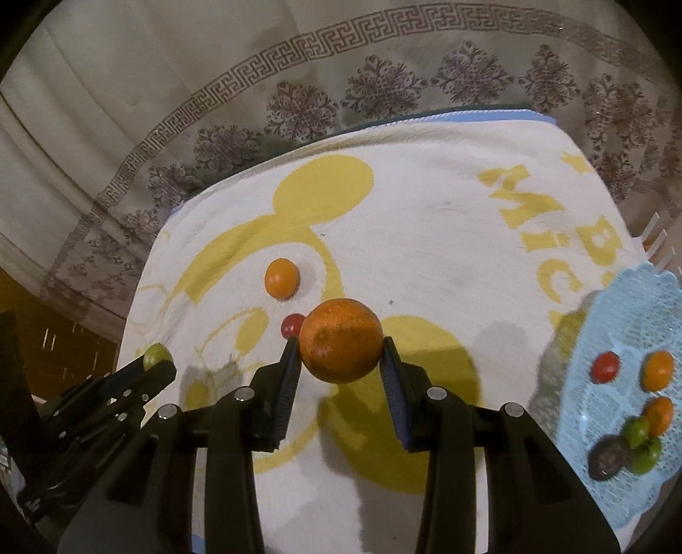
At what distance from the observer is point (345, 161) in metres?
0.349

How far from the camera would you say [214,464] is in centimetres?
4.7

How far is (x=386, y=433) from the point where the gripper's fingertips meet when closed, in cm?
11.2

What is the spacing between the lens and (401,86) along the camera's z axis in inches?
12.89

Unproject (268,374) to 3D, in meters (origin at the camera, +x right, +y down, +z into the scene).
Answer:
(-0.026, 0.035, 0.090)

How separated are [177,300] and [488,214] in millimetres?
422

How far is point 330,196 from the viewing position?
324mm

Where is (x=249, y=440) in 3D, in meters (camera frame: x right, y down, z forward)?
(-0.026, 0.047, 0.063)

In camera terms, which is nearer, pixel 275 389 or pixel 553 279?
pixel 275 389

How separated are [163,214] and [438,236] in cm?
60.1

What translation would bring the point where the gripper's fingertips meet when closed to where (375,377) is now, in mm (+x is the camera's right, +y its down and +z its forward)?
(31, 47, 82)

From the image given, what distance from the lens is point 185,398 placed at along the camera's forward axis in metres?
0.270

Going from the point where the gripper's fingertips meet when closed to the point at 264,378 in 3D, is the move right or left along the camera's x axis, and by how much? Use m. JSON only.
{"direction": "left", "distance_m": 0.028}

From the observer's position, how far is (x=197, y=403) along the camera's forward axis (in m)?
0.261

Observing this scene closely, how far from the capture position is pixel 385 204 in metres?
0.284

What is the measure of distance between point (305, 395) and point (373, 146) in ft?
1.081

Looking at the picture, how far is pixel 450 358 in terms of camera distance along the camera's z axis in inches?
7.54

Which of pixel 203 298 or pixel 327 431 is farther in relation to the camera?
pixel 203 298

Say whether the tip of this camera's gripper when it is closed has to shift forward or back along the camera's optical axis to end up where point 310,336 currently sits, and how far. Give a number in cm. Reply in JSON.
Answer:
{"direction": "back", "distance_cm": 2.1}

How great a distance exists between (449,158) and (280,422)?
0.313m

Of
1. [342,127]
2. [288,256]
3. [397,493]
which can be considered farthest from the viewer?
[342,127]

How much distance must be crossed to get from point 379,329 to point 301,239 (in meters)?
0.218

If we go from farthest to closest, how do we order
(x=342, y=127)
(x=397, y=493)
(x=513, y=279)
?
(x=342, y=127) > (x=513, y=279) > (x=397, y=493)

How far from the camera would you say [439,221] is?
246 millimetres

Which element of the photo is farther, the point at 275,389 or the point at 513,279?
the point at 513,279

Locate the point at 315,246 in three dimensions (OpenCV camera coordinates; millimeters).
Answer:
(-26, -37, 295)

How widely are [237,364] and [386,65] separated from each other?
1.501 feet
